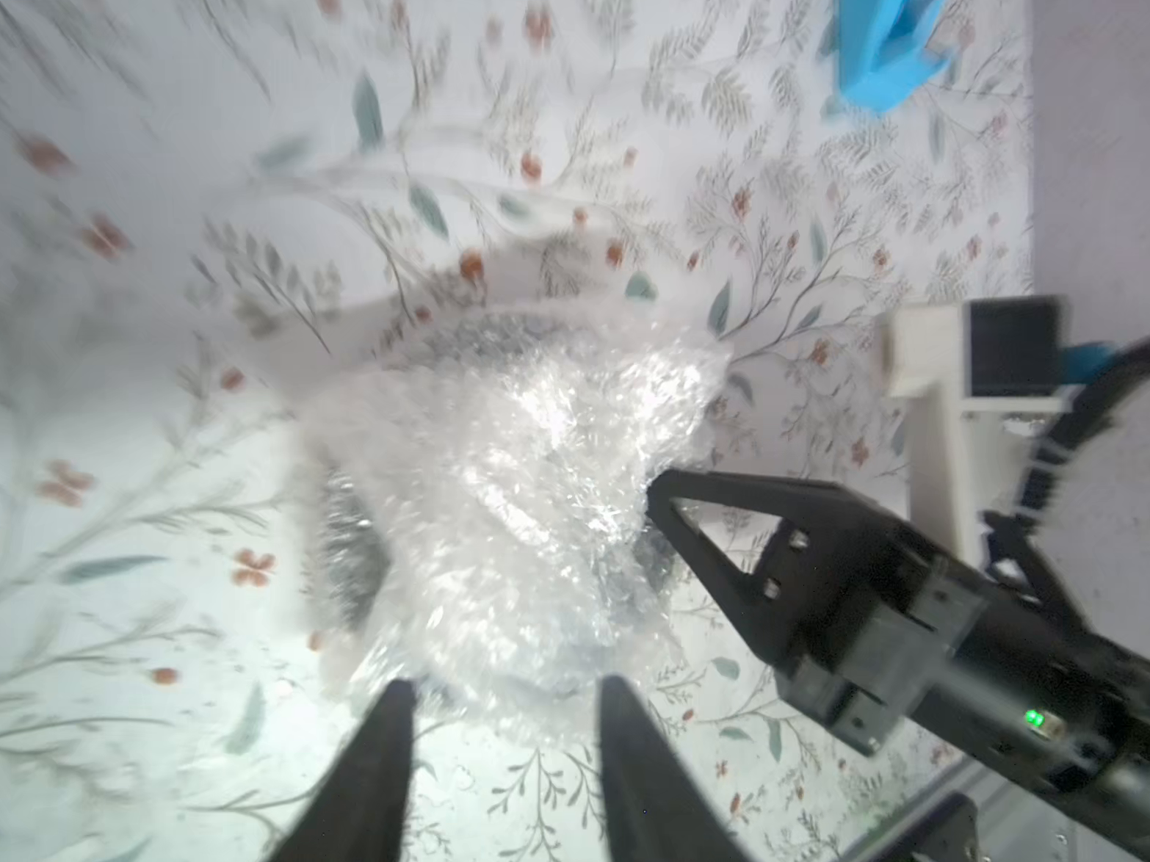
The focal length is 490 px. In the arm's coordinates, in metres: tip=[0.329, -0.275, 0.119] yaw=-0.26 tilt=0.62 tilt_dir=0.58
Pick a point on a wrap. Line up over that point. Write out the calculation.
Wrap: pixel (517, 507)
Where the gripper would land: (427, 584)
Offset right in the image: about 0.032 m
Offset up in the image: about 0.021 m
Image right, in the arm's axes = (cos(yaw), sin(yaw)) = (cos(-0.26), sin(-0.26)) = (0.966, -0.257)
Image up, in the arm's axes = (-sin(yaw), cos(yaw)) = (0.257, 0.966)
Move = offset right * image right + offset up * image up = 0.032 * (0.966, -0.257) + 0.021 * (0.257, 0.966) = (0.036, 0.012) m
Target = tip + move = (0.329, -0.275) + (0.036, 0.012) = (0.365, -0.263) m
Length of the move = sqrt(0.036^2 + 0.012^2) = 0.038 m
Lined up before moving (within 0.02 m)? 0.038 >= 0.02, so no
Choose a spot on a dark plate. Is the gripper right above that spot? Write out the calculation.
Dark plate: pixel (346, 556)
Where the gripper would land: (427, 584)
Offset right in the image: about -0.022 m
Offset up in the image: about 0.004 m
Image right, in the arm's axes = (cos(yaw), sin(yaw)) = (cos(-0.26), sin(-0.26)) = (0.966, -0.257)
Image up, in the arm's axes = (-sin(yaw), cos(yaw)) = (0.257, 0.966)
Move = offset right * image right + offset up * image up = -0.022 * (0.966, -0.257) + 0.004 * (0.257, 0.966) = (-0.020, 0.010) m
Target = tip + move = (0.329, -0.275) + (-0.020, 0.010) = (0.309, -0.265) m
Length of the move = sqrt((-0.020)^2 + 0.010^2) = 0.022 m
Lined up (within 0.02 m)? 0.022 >= 0.02, so no
